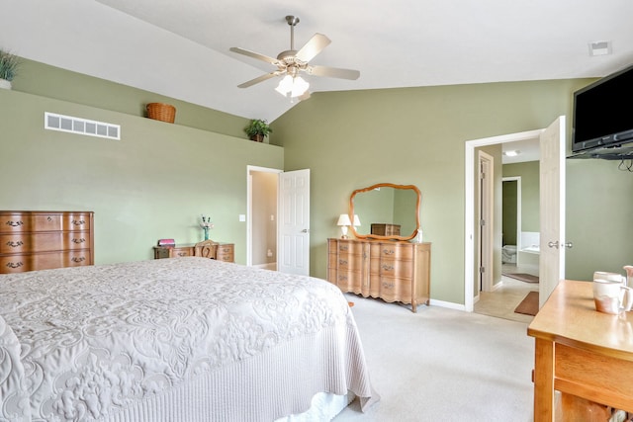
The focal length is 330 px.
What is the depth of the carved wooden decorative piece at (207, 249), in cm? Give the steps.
Endpoints: (193, 249), (217, 249)
True size ≈ 33.9 cm
Apparent size = 217 - 193 = 24 px
Distance from the camera = focal length · true size / apparent size = 330 · 33.9 / 24 = 466.1 cm
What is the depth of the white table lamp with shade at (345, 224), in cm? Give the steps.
Endpoints: (340, 214), (347, 237)
True size ≈ 36.5 cm
Apparent size = √((347 - 340)² + (237 - 214)²) = 24 px
Distance from the camera = focal length · true size / apparent size = 330 · 36.5 / 24 = 501.9 cm
